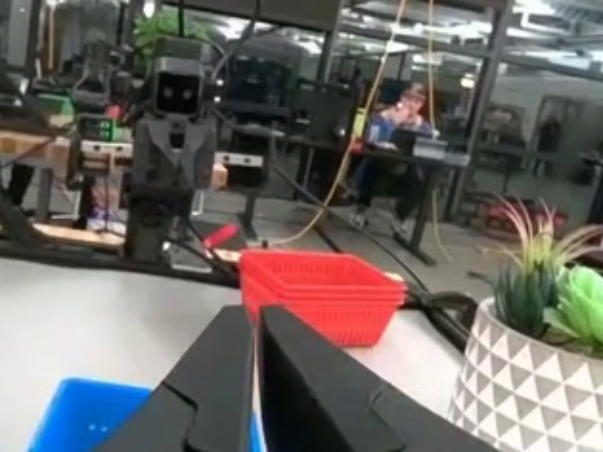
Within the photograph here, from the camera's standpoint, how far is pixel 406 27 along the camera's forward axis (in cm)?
455.2

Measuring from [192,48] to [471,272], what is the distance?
158.83 inches

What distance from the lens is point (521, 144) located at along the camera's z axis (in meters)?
4.900

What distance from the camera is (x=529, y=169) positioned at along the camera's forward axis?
16.223ft

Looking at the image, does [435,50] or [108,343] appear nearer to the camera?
[108,343]

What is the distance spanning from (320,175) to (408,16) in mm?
1264

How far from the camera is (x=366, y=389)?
7.6 cm

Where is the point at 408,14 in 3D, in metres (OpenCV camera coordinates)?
(0.727, -1.477, 4.534)

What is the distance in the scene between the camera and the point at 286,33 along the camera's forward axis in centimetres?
438.5

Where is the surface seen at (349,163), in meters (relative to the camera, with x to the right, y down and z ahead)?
(0.337, -0.465, 4.792)

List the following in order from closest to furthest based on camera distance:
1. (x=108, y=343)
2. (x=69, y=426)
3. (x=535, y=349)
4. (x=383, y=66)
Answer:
1. (x=69, y=426)
2. (x=535, y=349)
3. (x=108, y=343)
4. (x=383, y=66)

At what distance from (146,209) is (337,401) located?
692mm

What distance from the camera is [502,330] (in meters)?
0.435

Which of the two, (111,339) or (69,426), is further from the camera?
(111,339)

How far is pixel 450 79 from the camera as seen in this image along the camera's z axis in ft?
15.408

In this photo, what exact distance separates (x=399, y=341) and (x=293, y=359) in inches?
25.15

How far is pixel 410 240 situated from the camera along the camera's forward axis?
492.6cm

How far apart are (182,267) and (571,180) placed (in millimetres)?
4772

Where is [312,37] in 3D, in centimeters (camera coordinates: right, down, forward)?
(6.3, -131.2, 442.6)

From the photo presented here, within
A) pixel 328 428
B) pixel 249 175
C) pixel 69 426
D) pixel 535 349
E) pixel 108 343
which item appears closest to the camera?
pixel 328 428

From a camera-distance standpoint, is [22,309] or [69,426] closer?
[69,426]

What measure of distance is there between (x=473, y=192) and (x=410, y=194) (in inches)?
17.83

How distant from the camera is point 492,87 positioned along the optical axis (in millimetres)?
4778
